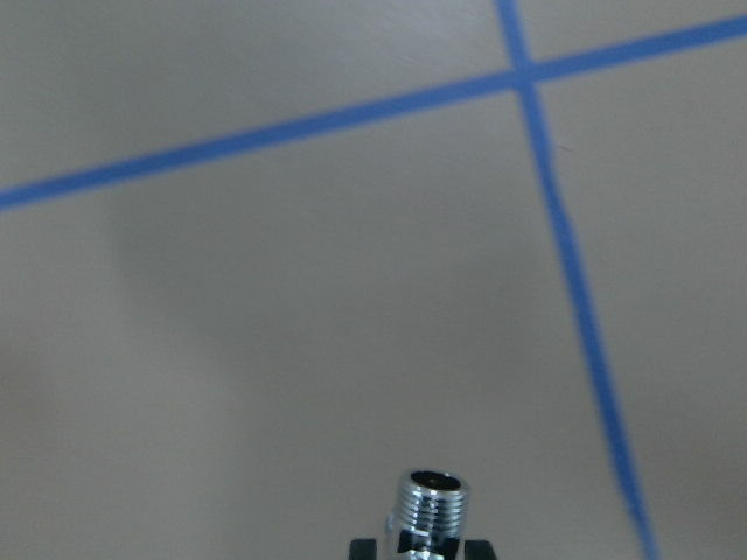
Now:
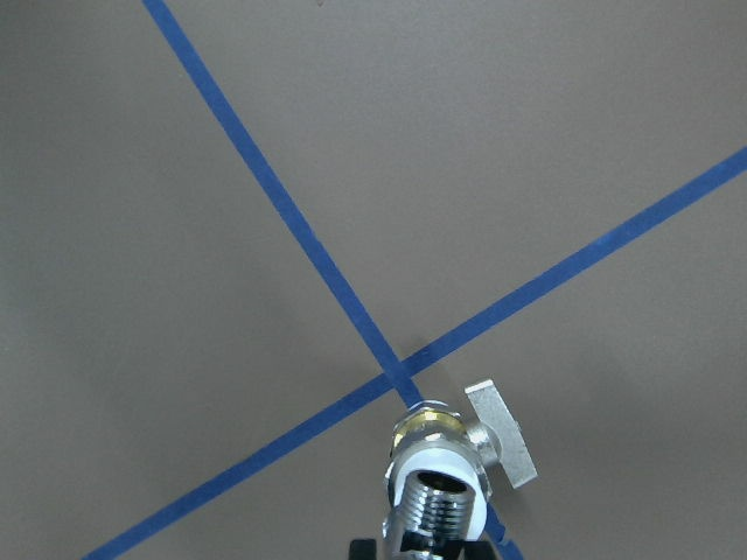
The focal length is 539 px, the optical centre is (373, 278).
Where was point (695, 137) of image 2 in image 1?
[129, 130]
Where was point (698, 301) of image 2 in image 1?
[81, 283]
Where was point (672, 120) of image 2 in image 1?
[115, 108]
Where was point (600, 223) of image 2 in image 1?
[23, 179]
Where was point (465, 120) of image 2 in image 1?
out of view
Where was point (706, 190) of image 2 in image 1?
[120, 183]
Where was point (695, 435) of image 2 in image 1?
[37, 407]
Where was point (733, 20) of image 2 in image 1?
[198, 37]
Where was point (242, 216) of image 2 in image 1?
out of view
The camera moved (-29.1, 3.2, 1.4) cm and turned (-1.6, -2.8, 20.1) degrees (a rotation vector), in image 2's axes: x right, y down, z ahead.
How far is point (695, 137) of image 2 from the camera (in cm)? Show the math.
Same point in image 1: (129, 130)
Lens distortion: small
Without the rotation = (129, 130) rotated by (1.6, 2.8, -20.1) degrees = (121, 205)
Parallax in x = 121 - 695 = -574 px
Pixels from centre = 121 - 373 = -252 px
Depth = (focal length × move right - pixels from centre × move ahead) / parallax = (539 × (-29.1) - (-252) × 1.4) / (-574) = (-15684.9 - (-352.8)) / (-574) = -15332.1 / (-574) = 26.7 cm
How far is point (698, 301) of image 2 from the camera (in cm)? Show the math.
Same point in image 1: (81, 283)
Lens distortion: small
Without the rotation = (81, 283) rotated by (1.6, 2.8, -20.1) degrees = (131, 361)
Parallax in x = 131 - 698 = -567 px
Pixels from centre = 131 - 373 = -242 px
Depth = (focal length × move right - pixels from centre × move ahead) / parallax = (539 × (-29.1) - (-242) × 1.4) / (-567) = (-15684.9 - (-338.8)) / (-567) = -15346.1 / (-567) = 27.1 cm
